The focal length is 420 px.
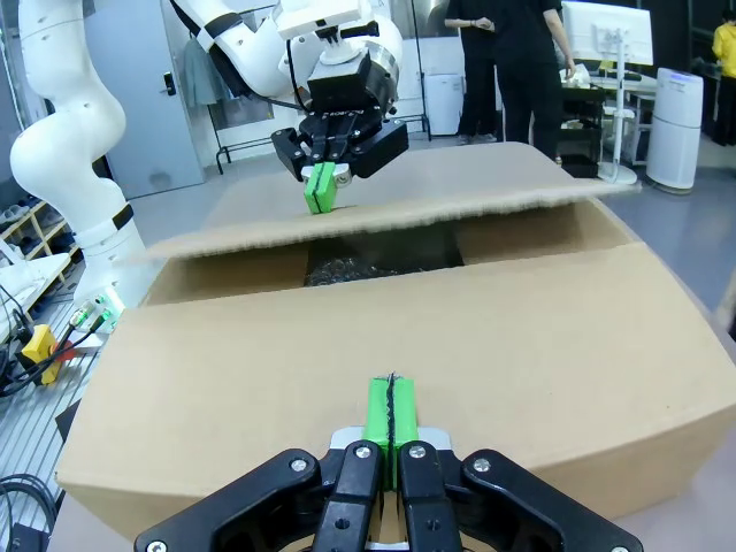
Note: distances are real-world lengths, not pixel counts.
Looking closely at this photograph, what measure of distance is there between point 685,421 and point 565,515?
0.108m

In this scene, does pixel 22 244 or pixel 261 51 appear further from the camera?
pixel 22 244

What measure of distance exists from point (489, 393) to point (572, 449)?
0.042 m

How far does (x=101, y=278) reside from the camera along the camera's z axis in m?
0.607

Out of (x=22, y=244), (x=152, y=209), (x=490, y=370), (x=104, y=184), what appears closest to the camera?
(x=490, y=370)

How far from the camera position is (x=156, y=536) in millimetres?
66

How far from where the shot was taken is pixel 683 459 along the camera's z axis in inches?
6.02

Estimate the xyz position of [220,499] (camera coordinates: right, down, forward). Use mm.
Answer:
(-33, 47, 80)

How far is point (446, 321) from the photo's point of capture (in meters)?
0.204

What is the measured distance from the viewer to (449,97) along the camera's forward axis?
357.2cm

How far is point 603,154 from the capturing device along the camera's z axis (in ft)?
9.170

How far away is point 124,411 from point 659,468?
27.0 cm

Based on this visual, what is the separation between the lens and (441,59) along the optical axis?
3.480 metres

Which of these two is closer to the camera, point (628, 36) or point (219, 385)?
point (219, 385)

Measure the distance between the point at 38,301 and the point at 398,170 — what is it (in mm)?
927

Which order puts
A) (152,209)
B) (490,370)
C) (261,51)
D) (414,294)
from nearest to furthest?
(490,370), (414,294), (261,51), (152,209)

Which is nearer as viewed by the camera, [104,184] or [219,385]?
[219,385]

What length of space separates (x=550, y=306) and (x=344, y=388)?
110 millimetres

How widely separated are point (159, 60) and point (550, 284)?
3.972 meters

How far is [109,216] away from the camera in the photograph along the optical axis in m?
0.577

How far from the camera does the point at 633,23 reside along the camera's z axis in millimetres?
2076

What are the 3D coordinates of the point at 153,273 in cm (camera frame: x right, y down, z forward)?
(-39.6, -2.6, 69.4)

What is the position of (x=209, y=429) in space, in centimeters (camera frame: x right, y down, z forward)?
(-7.1, 6.4, 17.0)
